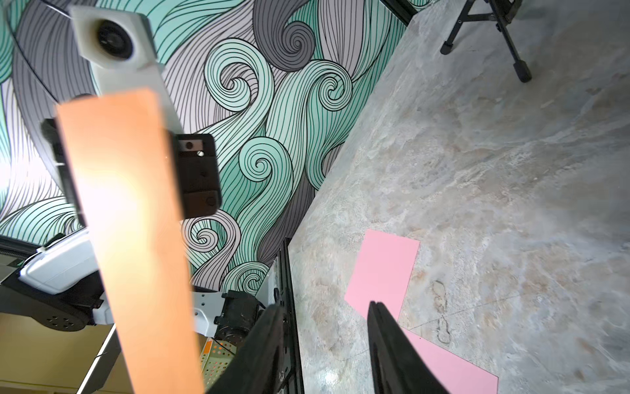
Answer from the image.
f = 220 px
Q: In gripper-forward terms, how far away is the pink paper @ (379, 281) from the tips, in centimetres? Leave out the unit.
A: 17.2
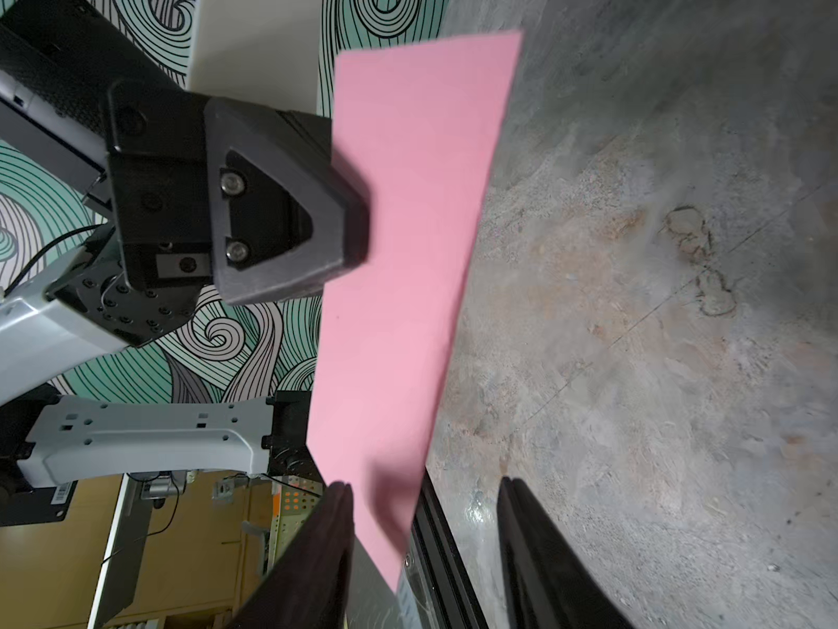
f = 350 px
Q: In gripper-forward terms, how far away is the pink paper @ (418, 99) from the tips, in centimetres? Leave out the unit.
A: 1.7
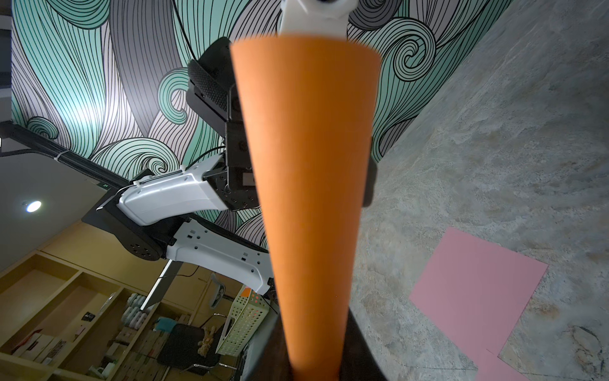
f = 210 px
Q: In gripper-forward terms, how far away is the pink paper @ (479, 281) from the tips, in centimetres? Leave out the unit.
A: 12.1
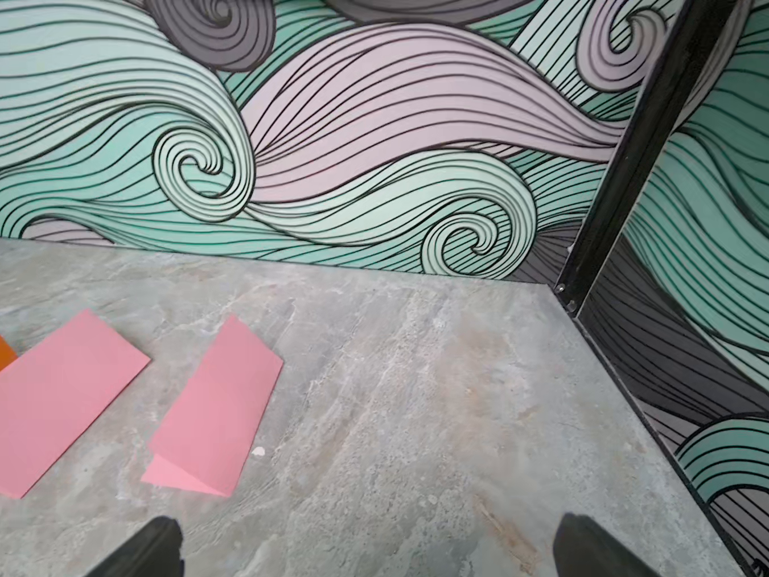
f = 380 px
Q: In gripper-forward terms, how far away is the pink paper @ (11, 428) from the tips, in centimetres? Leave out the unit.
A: 13.7
